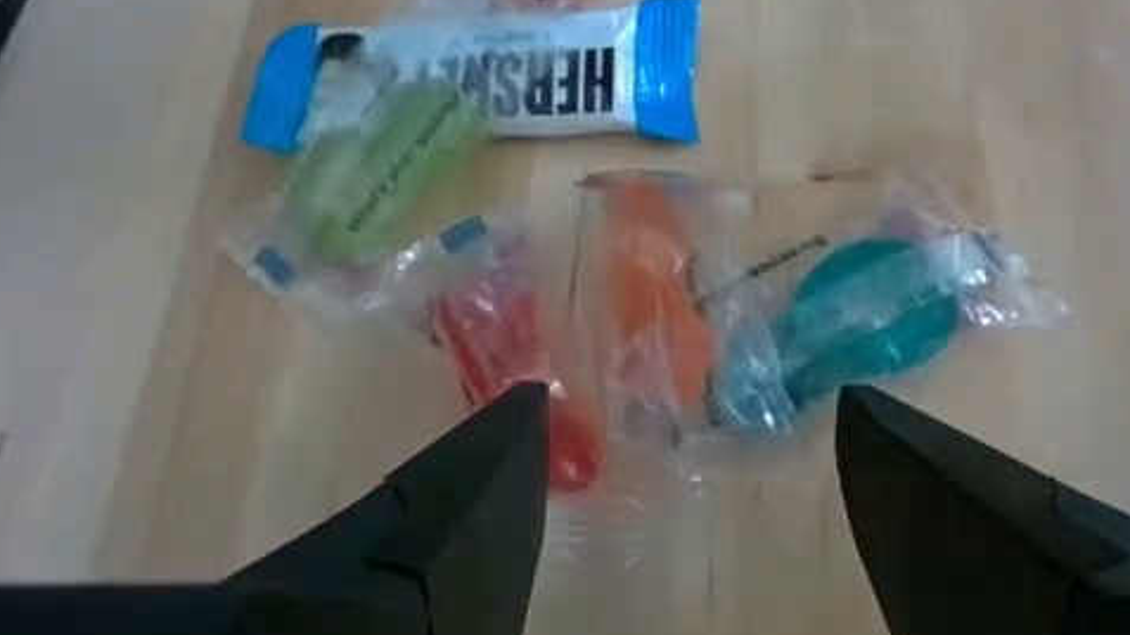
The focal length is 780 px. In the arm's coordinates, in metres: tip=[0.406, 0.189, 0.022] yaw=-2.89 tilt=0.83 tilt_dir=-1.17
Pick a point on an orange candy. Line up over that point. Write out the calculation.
Orange candy: at (650, 313)
Where the gripper would land: (726, 468)
Gap right in the image ≈ -0.009 m
Gap up in the image ≈ 0.020 m
Image right, in the arm's axes = (cos(yaw), sin(yaw)) = (cos(-2.89), sin(-2.89)) = (-0.969, -0.249)
Image up, in the arm's axes = (-sin(yaw), cos(yaw)) = (0.249, -0.969)
Move = gap right × image right + gap up × image up = -0.009 × (-0.969, -0.249) + 0.020 × (0.249, -0.969) = (0.014, -0.017) m
Target = tip + move = (0.406, 0.189) + (0.014, -0.017) = (0.420, 0.172) m
Distance to move = √(0.014² + (-0.017)²) = 0.022 m
Lined up already (within 0.02 m)? 0.022 ≥ 0.02, so no
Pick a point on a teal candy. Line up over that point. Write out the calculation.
Teal candy: at (858, 321)
Where the gripper would land: (726, 468)
Gap right in the image ≈ 0.024 m
Gap up in the image ≈ 0.021 m
Image right, in the arm's axes = (cos(yaw), sin(yaw)) = (cos(-2.89), sin(-2.89)) = (-0.969, -0.249)
Image up, in the arm's axes = (-sin(yaw), cos(yaw)) = (0.249, -0.969)
Move = gap right × image right + gap up × image up = 0.024 × (-0.969, -0.249) + 0.021 × (0.249, -0.969) = (-0.018, -0.026) m
Target = tip + move = (0.406, 0.189) + (-0.018, -0.026) = (0.388, 0.163) m
Distance to move = √((-0.018)² + (-0.026)²) = 0.032 m
Lined up already (within 0.02 m)? 0.032 ≥ 0.02, so no
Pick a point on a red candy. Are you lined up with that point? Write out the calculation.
Red candy: at (508, 358)
Where the gripper would land: (726, 468)
Gap right in the image ≈ -0.035 m
Gap up in the image ≈ 0.016 m
Image right, in the arm's axes = (cos(yaw), sin(yaw)) = (cos(-2.89), sin(-2.89)) = (-0.969, -0.249)
Image up, in the arm's axes = (-sin(yaw), cos(yaw)) = (0.249, -0.969)
Move = gap right × image right + gap up × image up = -0.035 × (-0.969, -0.249) + 0.016 × (0.249, -0.969) = (0.038, -0.007) m
Target = tip + move = (0.406, 0.189) + (0.038, -0.007) = (0.444, 0.182) m
Distance to move = √(0.038² + (-0.007)²) = 0.039 m
Lined up (within 0.02 m)? 0.039 ≥ 0.02, so no
